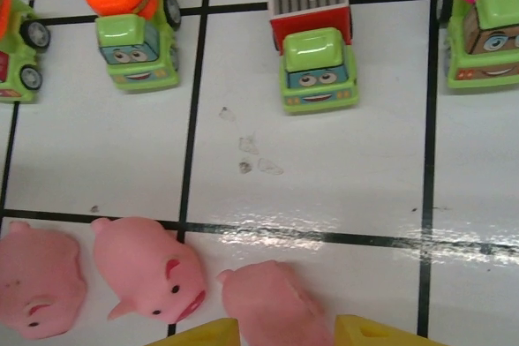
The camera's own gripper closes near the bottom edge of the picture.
Q1. You're trying to reach the pink pig toy at (41, 283). Move left or right?
A1. left

Q2. What's the along-axis gap between the gripper tips and the pink pig toy at (41, 283)? Give it in meters. No need to be exact. Just the number.
A2. 0.04

